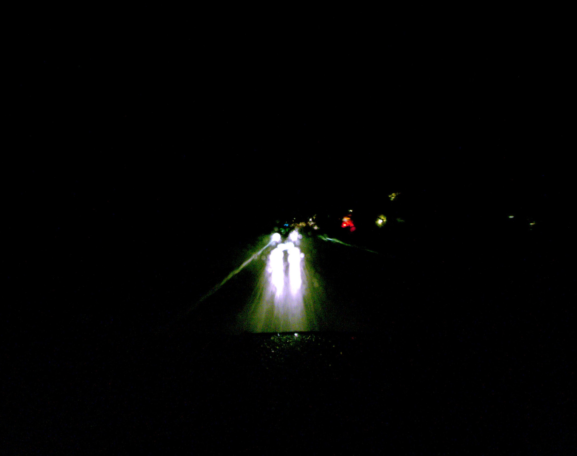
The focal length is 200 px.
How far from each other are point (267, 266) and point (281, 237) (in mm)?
7583

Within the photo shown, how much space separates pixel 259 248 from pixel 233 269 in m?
7.88

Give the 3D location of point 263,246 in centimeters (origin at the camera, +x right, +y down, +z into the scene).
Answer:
(-222, 137, 1751)

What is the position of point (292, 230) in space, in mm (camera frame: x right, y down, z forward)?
(247, -5, 19197)

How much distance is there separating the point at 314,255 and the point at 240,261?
4125mm

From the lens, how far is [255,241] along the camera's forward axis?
19571mm

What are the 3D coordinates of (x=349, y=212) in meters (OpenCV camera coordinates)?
(5.31, -1.56, 18.09)

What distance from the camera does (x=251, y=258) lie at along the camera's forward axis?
416 inches

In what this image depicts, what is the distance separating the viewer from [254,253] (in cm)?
1279

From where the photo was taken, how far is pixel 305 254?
12092 millimetres

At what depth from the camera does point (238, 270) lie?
25.4ft

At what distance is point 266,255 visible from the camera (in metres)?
12.3

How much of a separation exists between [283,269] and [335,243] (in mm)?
11428

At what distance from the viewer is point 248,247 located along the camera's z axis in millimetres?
15123

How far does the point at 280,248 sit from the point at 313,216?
143ft

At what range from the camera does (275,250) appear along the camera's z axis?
1520cm

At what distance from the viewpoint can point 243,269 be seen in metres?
8.39

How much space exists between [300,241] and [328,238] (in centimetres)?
384
